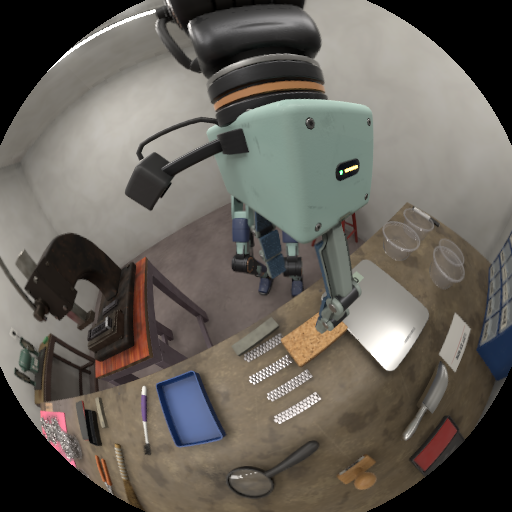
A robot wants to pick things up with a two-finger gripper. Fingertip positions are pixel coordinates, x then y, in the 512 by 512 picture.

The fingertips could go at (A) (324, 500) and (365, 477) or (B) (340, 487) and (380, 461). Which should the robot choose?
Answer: B

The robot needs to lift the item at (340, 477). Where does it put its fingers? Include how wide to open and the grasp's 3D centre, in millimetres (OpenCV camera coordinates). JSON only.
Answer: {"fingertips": [[346, 487], [376, 464]], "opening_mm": 56, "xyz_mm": [151, 315, 40]}

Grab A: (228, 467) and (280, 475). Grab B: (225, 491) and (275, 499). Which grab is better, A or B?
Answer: A

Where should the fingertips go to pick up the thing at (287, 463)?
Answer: [[271, 461], [273, 495]]

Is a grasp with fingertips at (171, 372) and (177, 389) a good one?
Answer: Yes

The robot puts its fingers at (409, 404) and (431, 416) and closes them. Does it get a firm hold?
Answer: Yes

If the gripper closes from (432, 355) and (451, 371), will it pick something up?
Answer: No

